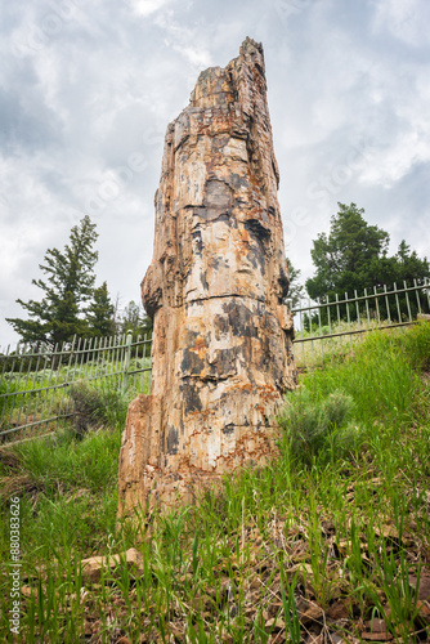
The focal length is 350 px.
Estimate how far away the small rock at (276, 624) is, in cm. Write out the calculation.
Opposite edges: (264, 624), (284, 624)
True span ≈ 6.8 cm
Span in pixels = 284 - 264 = 20 px
Distance = focal length · true span / span in pixels = 350 · 6.8 / 20 = 119.0 cm
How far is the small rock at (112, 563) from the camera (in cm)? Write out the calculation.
Opposite edges: (80, 572), (142, 559)
True span ≈ 27.9 cm
Span in pixels = √((142 - 80)² + (572 - 559)²) = 63 px
Distance = focal length · true span / span in pixels = 350 · 27.9 / 63 = 155.0 cm
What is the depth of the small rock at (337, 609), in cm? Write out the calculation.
Opposite edges: (325, 612), (349, 612)
True span ≈ 7.7 cm
Span in pixels = 349 - 325 = 24 px
Distance = focal length · true span / span in pixels = 350 · 7.7 / 24 = 112.3 cm
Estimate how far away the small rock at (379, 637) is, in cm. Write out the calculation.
Opposite edges: (361, 636), (392, 636)
True span ≈ 9.3 cm
Span in pixels = 392 - 361 = 31 px
Distance = focal length · true span / span in pixels = 350 · 9.3 / 31 = 105.0 cm
